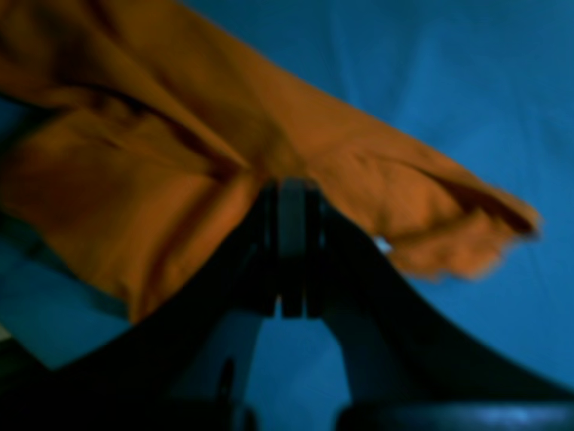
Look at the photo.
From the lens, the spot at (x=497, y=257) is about 0.25 m away.
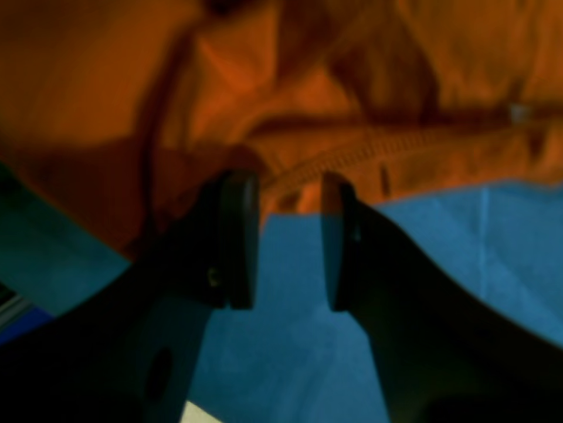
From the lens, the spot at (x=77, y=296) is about 0.16 m away.
